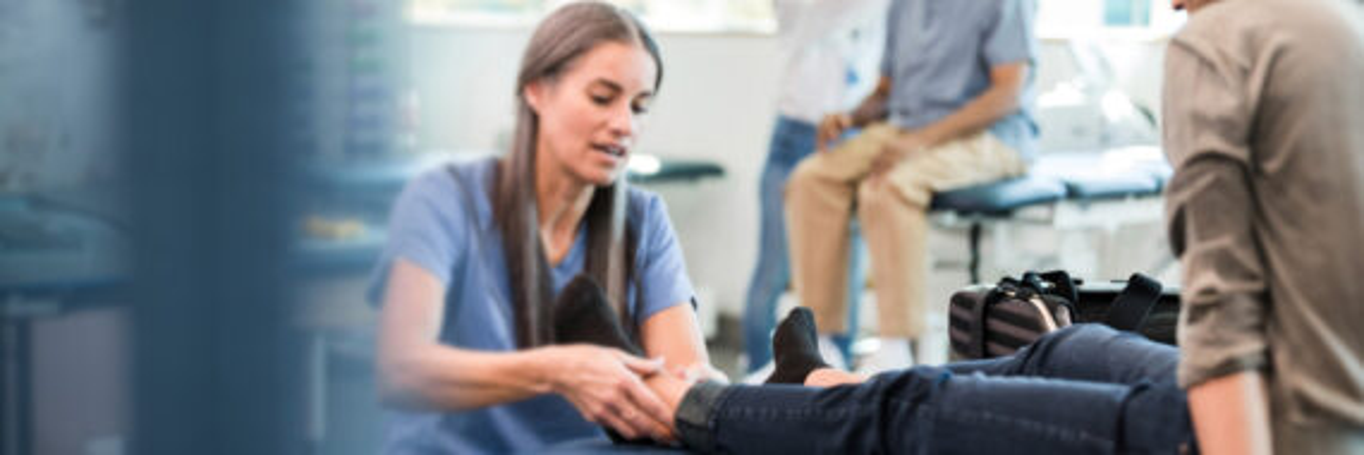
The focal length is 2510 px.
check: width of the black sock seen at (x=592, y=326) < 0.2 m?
Yes

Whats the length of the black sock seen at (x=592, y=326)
About 0.24 m

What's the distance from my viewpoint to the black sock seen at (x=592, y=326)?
About 3.46 m

